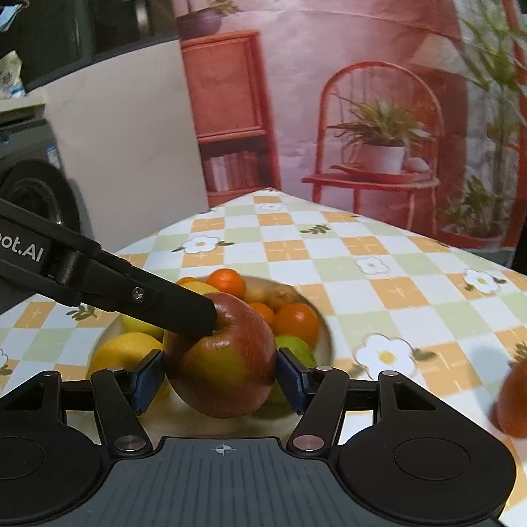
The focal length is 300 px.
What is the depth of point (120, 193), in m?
1.160
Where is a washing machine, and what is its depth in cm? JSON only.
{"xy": [11, 159], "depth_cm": 78.3}
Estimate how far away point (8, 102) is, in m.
0.741
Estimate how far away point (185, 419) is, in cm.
19.6
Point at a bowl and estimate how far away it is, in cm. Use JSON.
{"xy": [169, 416], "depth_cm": 19.9}
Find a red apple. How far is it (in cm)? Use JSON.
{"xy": [223, 374], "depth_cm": 11.3}
